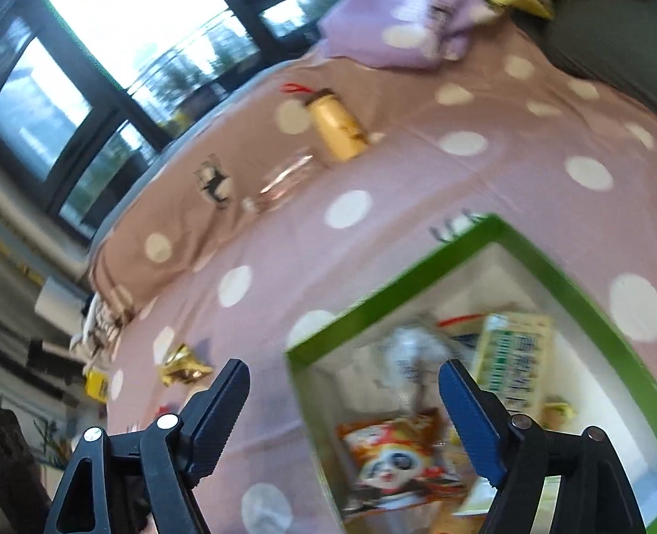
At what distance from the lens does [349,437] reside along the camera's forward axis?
7.22 inches

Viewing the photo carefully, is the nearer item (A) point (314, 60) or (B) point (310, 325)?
(B) point (310, 325)

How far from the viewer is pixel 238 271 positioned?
17.33 inches

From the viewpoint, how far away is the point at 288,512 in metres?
0.192

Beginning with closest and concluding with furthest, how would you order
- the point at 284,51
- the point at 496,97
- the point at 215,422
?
the point at 215,422, the point at 496,97, the point at 284,51

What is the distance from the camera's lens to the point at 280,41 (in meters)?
0.861

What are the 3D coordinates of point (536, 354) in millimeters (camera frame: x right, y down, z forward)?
(133, 54, 144)

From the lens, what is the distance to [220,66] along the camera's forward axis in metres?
0.919

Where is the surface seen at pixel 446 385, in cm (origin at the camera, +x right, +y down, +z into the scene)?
(4.5, 4.5, 9.7)

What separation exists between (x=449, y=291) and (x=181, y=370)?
343 millimetres

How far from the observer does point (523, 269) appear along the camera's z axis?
7.34 inches

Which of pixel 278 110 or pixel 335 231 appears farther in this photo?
pixel 278 110

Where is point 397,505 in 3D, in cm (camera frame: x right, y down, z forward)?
(3.9, 14.0, 12.5)

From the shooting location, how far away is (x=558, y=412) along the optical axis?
0.131 metres

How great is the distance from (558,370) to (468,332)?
0.083m

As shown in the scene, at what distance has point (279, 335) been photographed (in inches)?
12.76

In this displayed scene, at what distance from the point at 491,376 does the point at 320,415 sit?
0.411 ft

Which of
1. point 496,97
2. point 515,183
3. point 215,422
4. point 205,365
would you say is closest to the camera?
point 215,422

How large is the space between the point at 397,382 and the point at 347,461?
2.72 inches

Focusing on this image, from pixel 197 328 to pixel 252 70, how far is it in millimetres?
1036

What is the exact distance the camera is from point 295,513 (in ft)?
0.620

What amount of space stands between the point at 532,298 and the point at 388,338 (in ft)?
0.416

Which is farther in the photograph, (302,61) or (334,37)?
(302,61)
